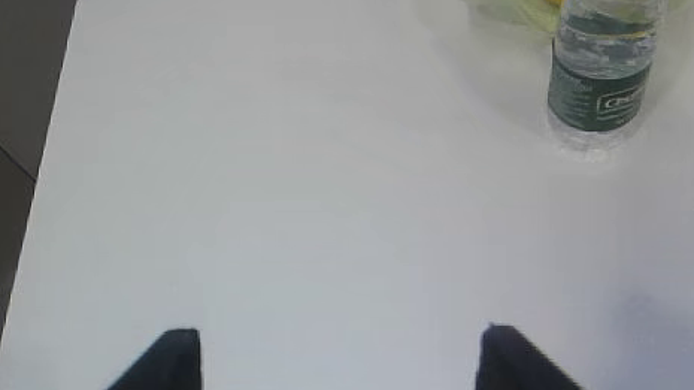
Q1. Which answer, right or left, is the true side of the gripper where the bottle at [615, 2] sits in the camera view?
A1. right

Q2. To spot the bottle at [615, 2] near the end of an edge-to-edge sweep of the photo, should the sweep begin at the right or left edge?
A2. left

